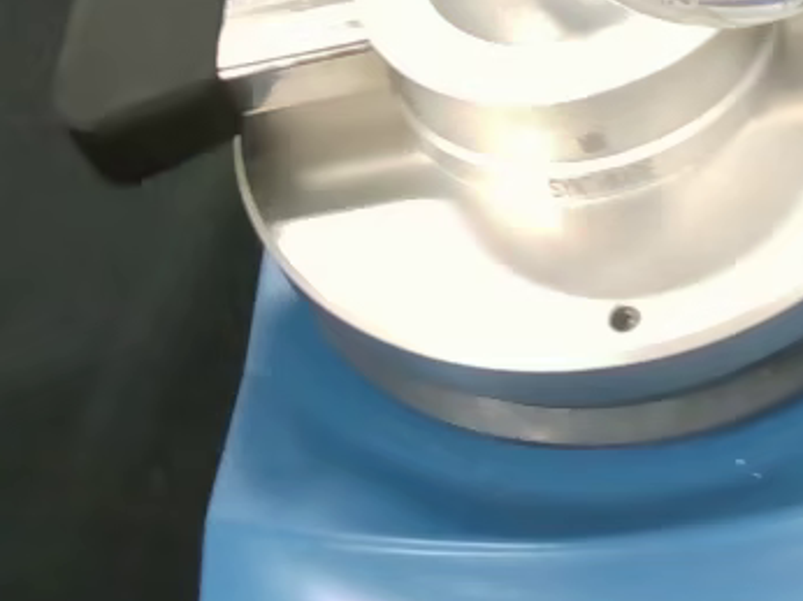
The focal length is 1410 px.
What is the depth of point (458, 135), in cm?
24.8
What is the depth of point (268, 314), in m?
0.290
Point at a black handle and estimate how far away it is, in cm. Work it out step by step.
Location: (147, 105)
Opposite edges: (57, 81), (217, 67)
Size in the image = sqrt((217 - 57)^2 + (81 - 67)^2) = 161 px
Real size ≈ 2.8 cm
Distance from the camera = focal length * real size / size in the image = 1410 * 2.8 / 161 = 24.5 cm
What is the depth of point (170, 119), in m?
0.255
